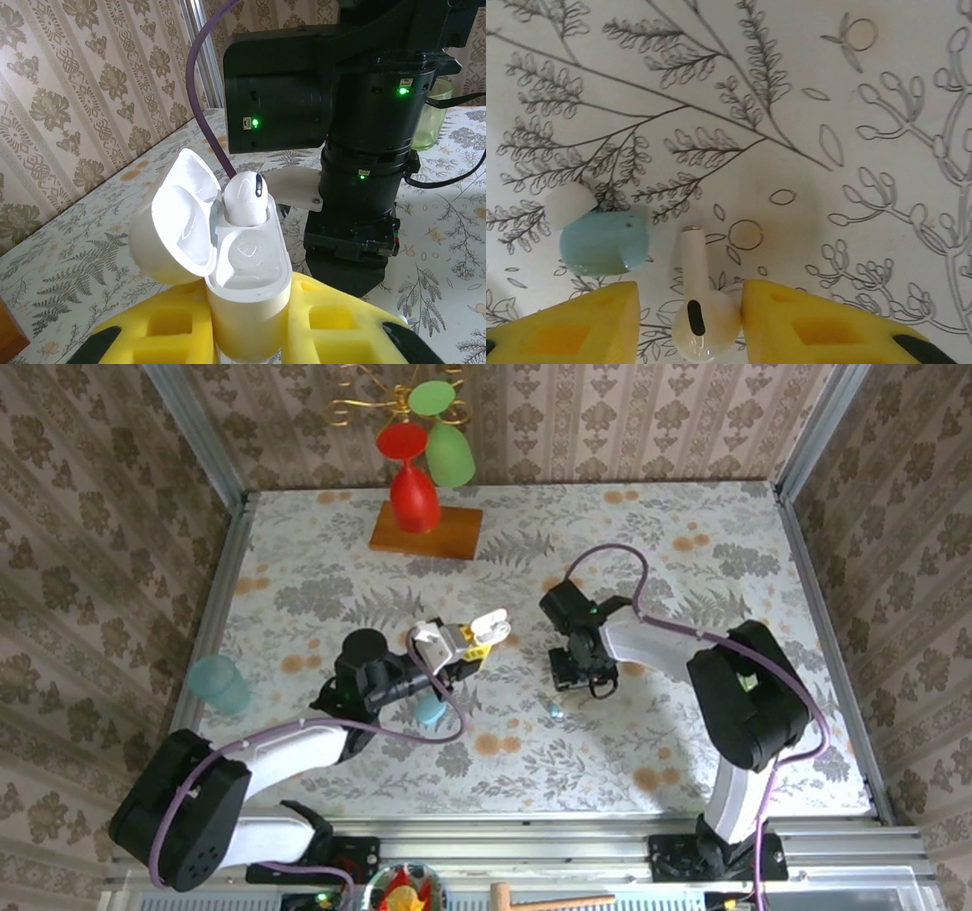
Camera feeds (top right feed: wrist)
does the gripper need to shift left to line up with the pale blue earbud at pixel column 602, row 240 yes
